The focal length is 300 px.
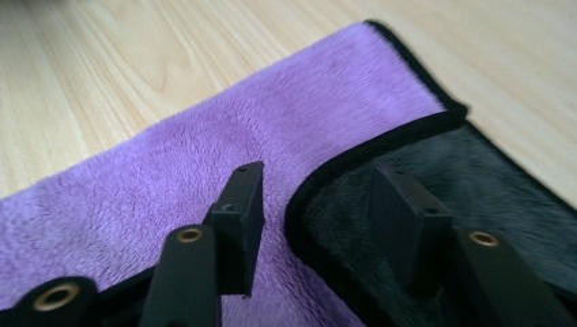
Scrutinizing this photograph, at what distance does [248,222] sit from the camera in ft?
0.238

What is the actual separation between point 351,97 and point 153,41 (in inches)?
5.35

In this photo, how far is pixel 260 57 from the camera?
18.7 centimetres

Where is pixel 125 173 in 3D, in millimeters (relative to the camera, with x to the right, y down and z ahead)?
(-74, 5, 135)

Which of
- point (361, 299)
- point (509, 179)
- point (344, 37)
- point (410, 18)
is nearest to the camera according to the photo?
point (361, 299)

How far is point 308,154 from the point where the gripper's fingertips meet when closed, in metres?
0.031

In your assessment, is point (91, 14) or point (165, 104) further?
point (91, 14)

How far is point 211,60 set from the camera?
0.186 meters

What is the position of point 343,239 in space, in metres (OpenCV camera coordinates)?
(0.022, 0.030, 0.119)

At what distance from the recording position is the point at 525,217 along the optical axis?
5.32 inches

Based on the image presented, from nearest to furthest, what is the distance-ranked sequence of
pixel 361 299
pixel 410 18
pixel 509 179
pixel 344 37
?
pixel 361 299 → pixel 509 179 → pixel 344 37 → pixel 410 18

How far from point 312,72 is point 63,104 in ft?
0.476

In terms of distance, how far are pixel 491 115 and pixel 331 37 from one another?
0.102m

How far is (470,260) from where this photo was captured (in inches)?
2.25

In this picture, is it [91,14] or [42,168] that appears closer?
[42,168]

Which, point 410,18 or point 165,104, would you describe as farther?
point 410,18

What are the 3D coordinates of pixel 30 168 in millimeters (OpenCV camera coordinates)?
(-134, 3, 152)

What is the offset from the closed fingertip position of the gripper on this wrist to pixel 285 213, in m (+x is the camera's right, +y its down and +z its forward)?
(-0.010, 0.015, 0.015)

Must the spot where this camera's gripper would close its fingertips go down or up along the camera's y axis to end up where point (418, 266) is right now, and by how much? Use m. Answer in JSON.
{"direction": "down", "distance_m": 0.018}

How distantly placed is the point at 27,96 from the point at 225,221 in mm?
182

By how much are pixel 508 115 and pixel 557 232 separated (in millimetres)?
68

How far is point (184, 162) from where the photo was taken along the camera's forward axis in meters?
0.138

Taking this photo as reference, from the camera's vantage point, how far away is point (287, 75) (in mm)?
159

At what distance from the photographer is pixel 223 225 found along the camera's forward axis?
7.0 centimetres

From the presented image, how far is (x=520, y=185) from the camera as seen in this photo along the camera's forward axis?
0.467ft

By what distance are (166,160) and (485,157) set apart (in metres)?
0.157

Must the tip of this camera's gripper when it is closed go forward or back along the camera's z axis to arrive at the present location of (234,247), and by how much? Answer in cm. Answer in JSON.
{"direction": "back", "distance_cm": 4.2}
